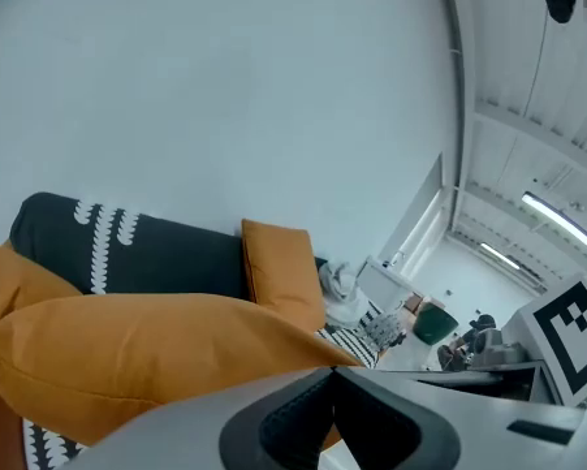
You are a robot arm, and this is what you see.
How much distance separates the camera from the surface at (354, 147)? (Unit: inches) Leave out the unit.
38.5
How much distance separates the camera from the surface at (401, 190)? (Unit: inches) Leave out the unit.
61.3
How much distance separates the camera from the surface at (249, 199)? (Unit: inches) Leave out the unit.
30.3
How much distance separates the camera from the surface at (327, 268)? (Unit: inches) Leave out the unit.
42.1
How much distance separates the camera from the surface at (474, 227)? (Unit: inches) Leave out the unit.
135.3
How much distance separates the camera from the surface at (398, 176)? (Unit: inches) Leave out the unit.
55.6
Depth of the surface at (199, 270) from the viewer? (Unit: inches) Leave out the unit.
26.1
how far is the surface at (199, 270) from the surface at (249, 199) in real life
(Unit: inches) Leave out the unit.
12.3
